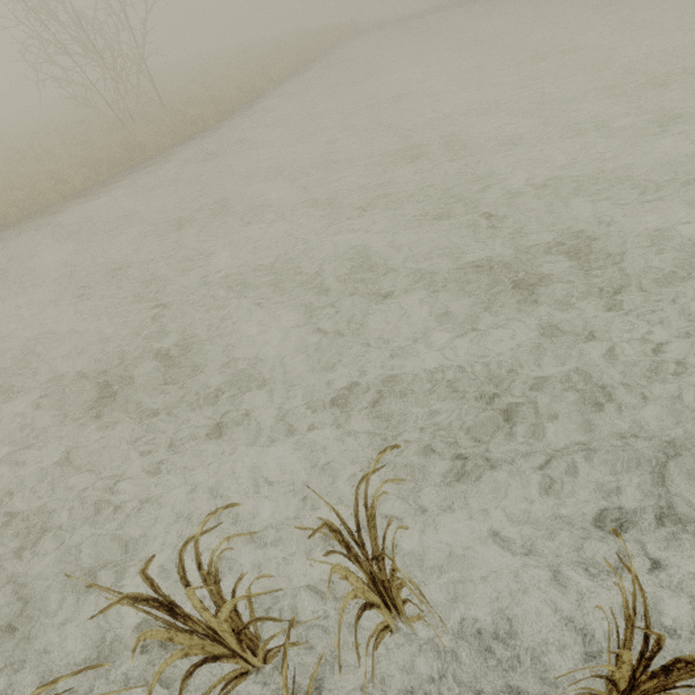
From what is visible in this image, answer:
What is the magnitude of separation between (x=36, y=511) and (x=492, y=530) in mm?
4342

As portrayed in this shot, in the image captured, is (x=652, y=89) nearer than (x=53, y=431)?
No

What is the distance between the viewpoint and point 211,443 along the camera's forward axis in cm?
436

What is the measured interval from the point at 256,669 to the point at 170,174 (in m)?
12.7

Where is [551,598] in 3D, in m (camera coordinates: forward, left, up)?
(2.70, -1.32, -1.61)

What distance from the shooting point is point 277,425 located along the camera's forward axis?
4.34m

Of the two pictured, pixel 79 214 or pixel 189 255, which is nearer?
pixel 189 255

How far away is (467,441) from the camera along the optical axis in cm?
369

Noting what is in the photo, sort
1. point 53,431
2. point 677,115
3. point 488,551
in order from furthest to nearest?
point 677,115 > point 53,431 > point 488,551

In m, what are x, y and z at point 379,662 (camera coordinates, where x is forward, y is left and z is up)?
(2.66, -0.20, -2.00)

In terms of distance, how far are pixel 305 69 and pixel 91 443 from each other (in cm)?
2268

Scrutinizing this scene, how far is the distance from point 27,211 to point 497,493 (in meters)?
15.1

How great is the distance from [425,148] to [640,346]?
279 inches

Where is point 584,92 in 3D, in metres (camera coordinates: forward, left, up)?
(9.85, -5.56, 5.95)

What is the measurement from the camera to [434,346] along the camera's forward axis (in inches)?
184

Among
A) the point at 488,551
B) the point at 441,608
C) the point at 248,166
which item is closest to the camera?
the point at 441,608

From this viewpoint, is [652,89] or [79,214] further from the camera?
[79,214]

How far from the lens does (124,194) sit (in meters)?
11.8

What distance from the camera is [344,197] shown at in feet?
27.6

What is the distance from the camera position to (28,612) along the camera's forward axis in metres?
3.46

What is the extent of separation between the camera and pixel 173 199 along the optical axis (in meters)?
10.6

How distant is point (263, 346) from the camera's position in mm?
5388
